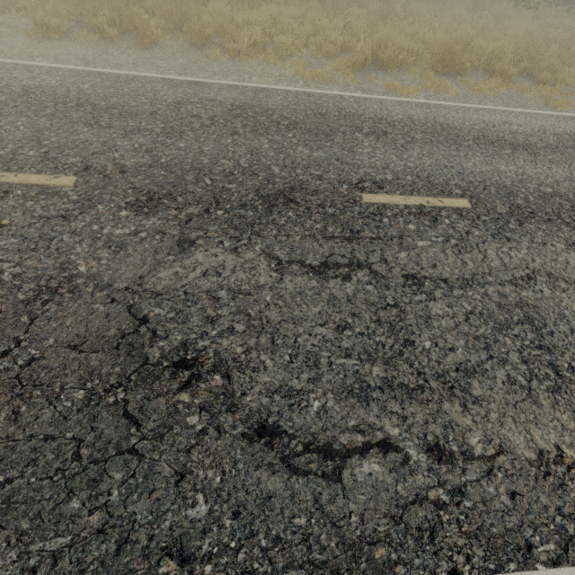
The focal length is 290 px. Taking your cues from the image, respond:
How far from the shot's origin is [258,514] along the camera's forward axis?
185 cm

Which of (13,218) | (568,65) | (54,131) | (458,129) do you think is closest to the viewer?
(13,218)

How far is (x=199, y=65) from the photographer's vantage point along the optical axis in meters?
6.49

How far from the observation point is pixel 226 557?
1724 millimetres

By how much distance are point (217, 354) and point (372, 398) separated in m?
1.30

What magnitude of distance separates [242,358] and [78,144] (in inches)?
147

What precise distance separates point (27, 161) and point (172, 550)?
4340 millimetres

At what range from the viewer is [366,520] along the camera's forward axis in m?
1.89

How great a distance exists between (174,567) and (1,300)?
2452 mm

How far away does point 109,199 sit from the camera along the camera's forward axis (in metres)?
3.25

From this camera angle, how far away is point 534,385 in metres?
2.51

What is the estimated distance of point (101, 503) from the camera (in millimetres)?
1793

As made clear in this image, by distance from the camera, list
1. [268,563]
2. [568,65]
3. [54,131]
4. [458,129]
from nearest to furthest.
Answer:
1. [268,563]
2. [54,131]
3. [458,129]
4. [568,65]

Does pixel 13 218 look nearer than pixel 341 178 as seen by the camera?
Yes

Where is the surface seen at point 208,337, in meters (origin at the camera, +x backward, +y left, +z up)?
(-2.45, 0.67, -0.42)

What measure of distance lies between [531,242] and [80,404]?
497cm

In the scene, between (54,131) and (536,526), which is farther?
(54,131)

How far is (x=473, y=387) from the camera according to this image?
2447 mm

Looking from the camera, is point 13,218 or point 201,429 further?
point 13,218

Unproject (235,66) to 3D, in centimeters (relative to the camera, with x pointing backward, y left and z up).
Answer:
(-668, 120, 514)

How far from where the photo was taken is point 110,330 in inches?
94.3

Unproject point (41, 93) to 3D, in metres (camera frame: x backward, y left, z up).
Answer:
(-4.56, 3.90, 3.07)

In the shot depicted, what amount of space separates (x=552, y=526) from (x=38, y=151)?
20.4 feet
